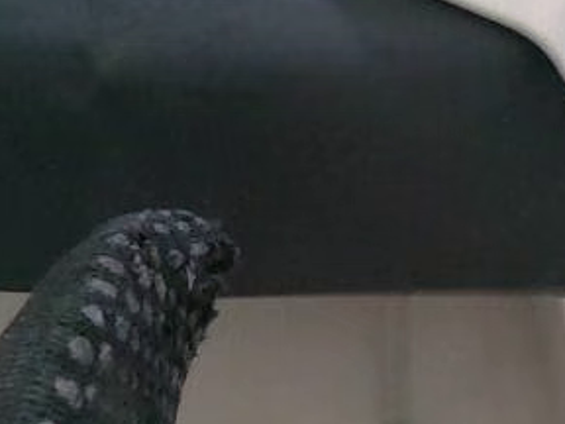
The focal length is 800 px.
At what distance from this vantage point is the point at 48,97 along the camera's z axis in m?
0.198

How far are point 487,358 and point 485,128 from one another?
2.312ft

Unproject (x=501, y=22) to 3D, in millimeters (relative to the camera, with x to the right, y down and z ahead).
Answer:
(56, -49, 196)

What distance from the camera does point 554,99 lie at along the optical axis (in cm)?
19.4

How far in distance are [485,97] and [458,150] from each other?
0.018 m

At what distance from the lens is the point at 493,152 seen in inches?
8.15

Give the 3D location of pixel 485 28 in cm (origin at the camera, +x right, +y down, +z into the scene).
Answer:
(5.1, -4.6, 19.1)

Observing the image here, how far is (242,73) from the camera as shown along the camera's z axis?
0.632ft

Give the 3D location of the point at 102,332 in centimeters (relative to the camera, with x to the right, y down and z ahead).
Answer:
(-1.6, 1.1, 7.3)

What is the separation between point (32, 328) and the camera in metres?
0.072

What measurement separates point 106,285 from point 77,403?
0.014 metres

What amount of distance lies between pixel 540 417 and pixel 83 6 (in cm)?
77.5

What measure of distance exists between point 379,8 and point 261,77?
0.033m

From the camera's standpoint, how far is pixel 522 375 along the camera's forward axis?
0.851 m

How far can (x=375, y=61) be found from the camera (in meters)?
0.191

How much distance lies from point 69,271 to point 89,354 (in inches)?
0.48

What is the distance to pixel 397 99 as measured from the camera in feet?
0.646

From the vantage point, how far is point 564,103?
19.6 centimetres
